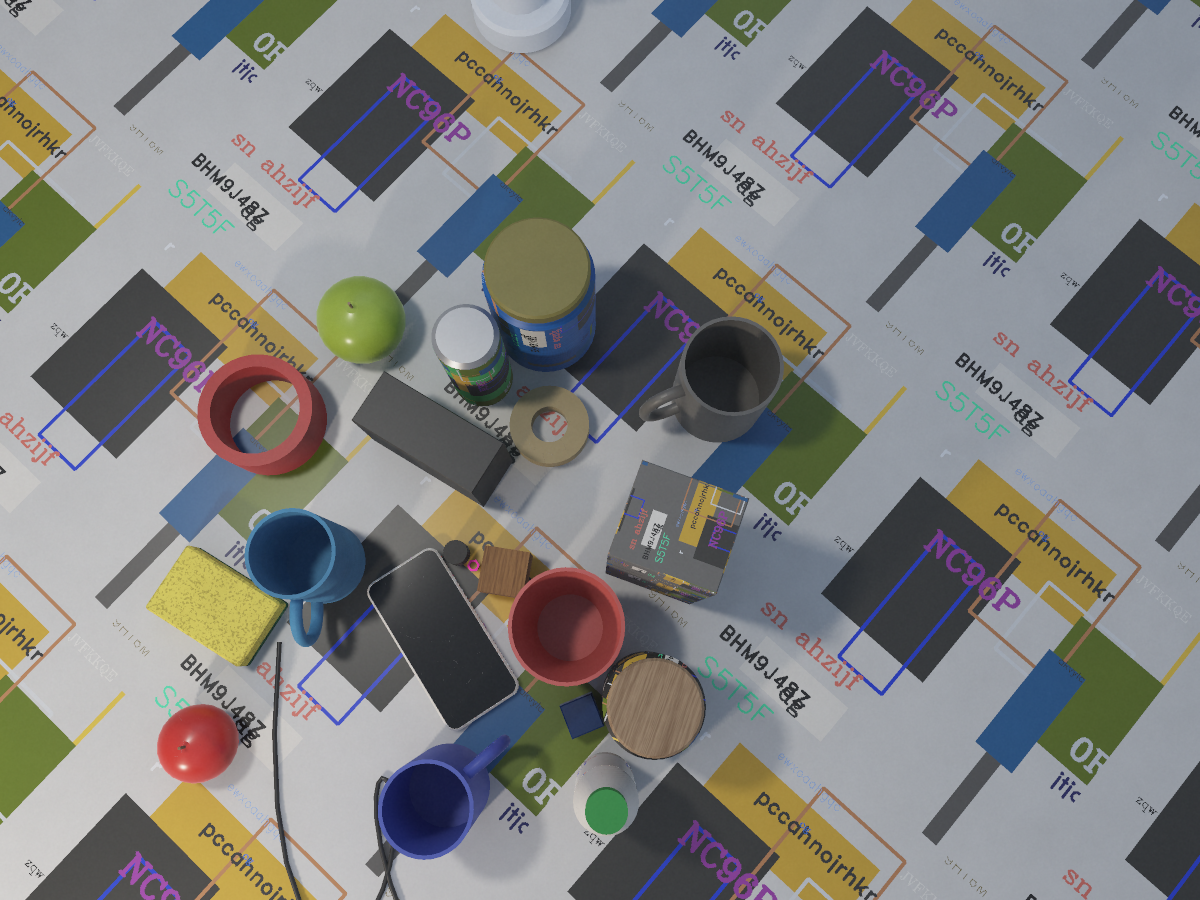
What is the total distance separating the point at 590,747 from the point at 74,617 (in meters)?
0.459

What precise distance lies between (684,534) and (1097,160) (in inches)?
23.34

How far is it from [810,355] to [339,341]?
1.366ft

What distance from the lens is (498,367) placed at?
81.9cm

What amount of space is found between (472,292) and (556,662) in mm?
342

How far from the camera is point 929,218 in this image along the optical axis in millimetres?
941

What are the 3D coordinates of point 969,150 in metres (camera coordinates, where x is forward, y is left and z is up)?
(0.954, -0.349, 0.283)

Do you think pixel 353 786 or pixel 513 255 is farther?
pixel 353 786

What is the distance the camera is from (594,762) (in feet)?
2.604

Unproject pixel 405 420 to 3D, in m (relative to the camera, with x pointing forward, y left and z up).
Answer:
(0.817, 0.157, 0.024)

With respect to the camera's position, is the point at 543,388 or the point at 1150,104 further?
the point at 1150,104

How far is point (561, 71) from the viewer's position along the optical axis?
3.175ft

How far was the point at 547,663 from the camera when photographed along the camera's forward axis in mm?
820

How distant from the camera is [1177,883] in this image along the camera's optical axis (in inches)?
32.86

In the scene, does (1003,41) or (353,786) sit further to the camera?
(1003,41)

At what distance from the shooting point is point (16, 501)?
0.891 meters

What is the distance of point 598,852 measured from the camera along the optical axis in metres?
0.838

